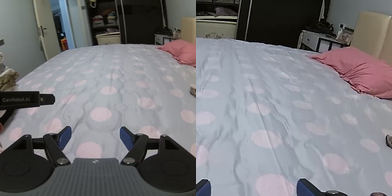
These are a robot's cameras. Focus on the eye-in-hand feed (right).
**Question:** Which is the far one, the nightstand at (320,39) or the pink pillow at (364,73)? Use a full sentence.
**Answer:** Seen from the camera, of the nightstand at (320,39) and the pink pillow at (364,73) the further one is the nightstand.

**Question:** From the viewpoint of this shot, is the bare spotted sheet at (226,103) under 1.3 metres away? Write 1 for yes and 0 for no.
**Answer:** 1

**Question:** distance camera point (248,32)
Measure in m. Use a full sentence.
**Answer:** The distance between the lens and point (248,32) is 2.46 metres.

